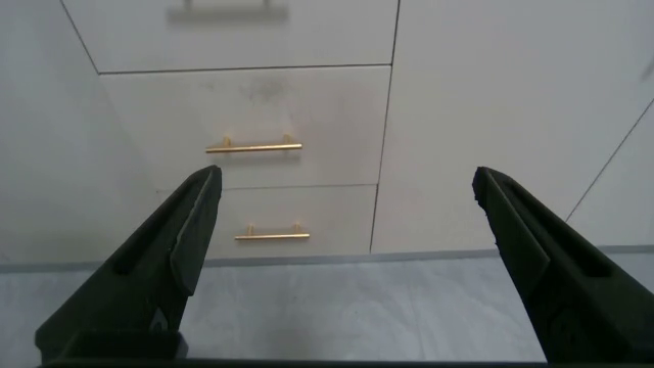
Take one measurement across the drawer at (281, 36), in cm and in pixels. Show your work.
True span ≈ 39.8 cm
Edge pixels: (81, 36), (393, 36)
Span in pixels = 393 − 81 = 312 px
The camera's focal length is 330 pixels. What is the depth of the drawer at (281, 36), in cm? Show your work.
Distance from the camera = focal length × true span / span in pixels = 330 × 39.8 / 312 = 42.1 cm
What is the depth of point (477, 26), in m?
0.424
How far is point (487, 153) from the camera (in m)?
0.580
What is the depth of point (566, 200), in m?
0.674
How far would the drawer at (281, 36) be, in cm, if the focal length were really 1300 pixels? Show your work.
Distance from the camera = focal length × true span / span in pixels = 1300 × 39.8 / 312 = 165.8 cm
